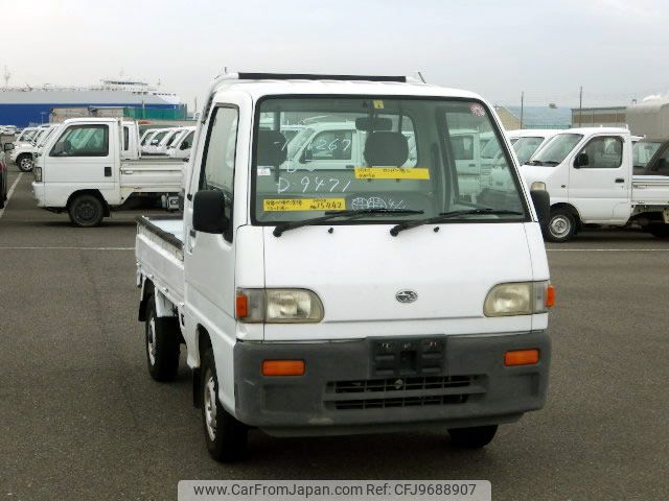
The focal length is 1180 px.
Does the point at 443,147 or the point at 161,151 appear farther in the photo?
the point at 161,151

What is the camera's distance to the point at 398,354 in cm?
555

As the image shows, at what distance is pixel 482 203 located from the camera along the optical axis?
608cm

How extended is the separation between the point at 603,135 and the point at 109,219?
10.3 meters

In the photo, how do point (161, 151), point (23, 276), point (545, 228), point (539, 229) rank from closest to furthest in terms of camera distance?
point (539, 229)
point (545, 228)
point (23, 276)
point (161, 151)

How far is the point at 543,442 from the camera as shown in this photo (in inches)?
267

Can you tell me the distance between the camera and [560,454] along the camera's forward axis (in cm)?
652

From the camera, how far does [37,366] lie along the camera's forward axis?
8891 millimetres

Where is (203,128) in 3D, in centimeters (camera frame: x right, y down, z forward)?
(-75, -70, 677)

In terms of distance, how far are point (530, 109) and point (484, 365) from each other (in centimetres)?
3563

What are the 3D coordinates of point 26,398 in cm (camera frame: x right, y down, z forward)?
(-205, 99, 785)

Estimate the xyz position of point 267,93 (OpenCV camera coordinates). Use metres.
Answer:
(-0.34, -0.79, 5.95)

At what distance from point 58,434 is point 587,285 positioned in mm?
8817

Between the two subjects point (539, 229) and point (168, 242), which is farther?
point (168, 242)

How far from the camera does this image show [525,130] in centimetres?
2386

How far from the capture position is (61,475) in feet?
19.9

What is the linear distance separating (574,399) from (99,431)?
3154 mm

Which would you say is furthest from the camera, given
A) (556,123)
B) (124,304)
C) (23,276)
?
(556,123)

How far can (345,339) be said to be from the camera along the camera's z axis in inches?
218

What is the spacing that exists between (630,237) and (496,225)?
16.6 meters

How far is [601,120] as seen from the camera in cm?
3884

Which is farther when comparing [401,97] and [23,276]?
[23,276]

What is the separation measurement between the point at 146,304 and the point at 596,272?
8.48m
